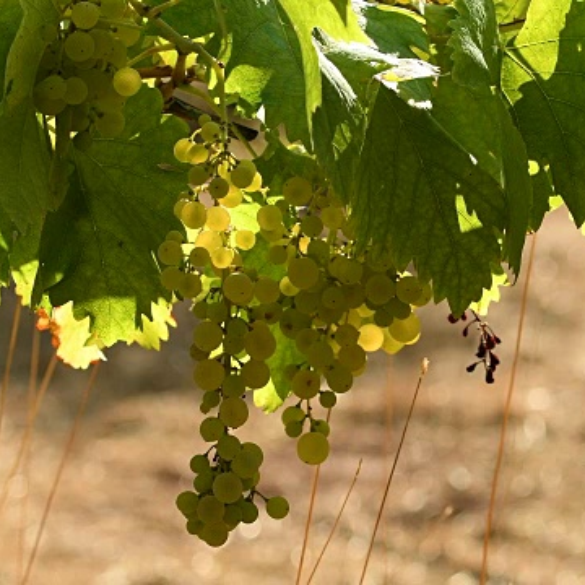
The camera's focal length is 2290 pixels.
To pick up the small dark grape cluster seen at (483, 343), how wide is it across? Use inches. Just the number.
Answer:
0.9
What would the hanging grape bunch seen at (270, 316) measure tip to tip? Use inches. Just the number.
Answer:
7.9
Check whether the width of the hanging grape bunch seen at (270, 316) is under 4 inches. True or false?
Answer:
False.
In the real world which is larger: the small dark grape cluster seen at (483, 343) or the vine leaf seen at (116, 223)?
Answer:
vine leaf
